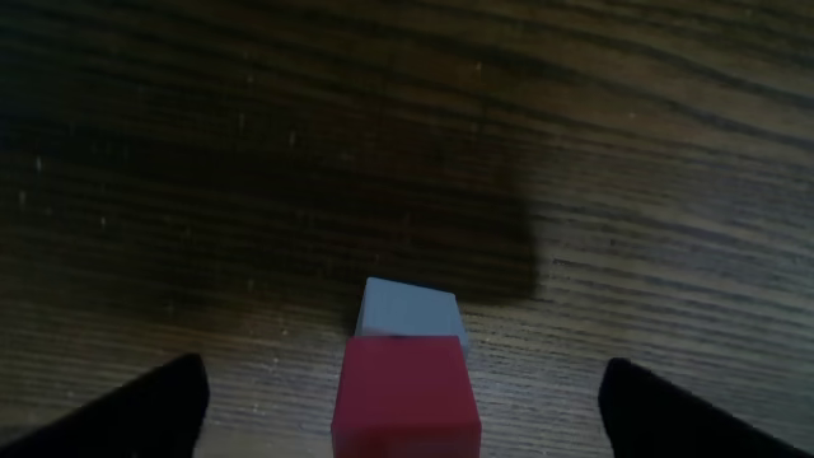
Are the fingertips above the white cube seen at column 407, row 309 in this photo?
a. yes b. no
b
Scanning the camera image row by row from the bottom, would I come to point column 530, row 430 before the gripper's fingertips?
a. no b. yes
b
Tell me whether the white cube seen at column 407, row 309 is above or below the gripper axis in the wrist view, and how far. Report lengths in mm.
up 9 mm
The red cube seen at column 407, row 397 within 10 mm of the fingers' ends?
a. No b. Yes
a
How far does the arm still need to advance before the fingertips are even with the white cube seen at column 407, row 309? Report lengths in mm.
16 mm
